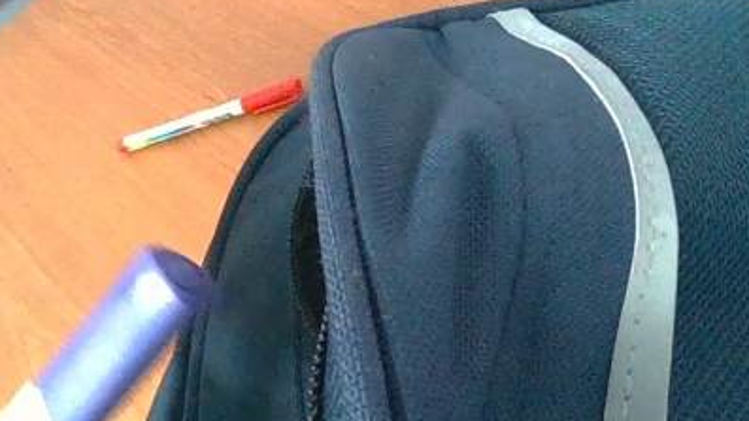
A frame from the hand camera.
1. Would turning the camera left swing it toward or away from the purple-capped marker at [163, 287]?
toward
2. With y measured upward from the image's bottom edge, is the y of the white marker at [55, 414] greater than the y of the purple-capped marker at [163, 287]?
no
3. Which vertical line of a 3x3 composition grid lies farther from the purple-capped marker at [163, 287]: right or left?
right
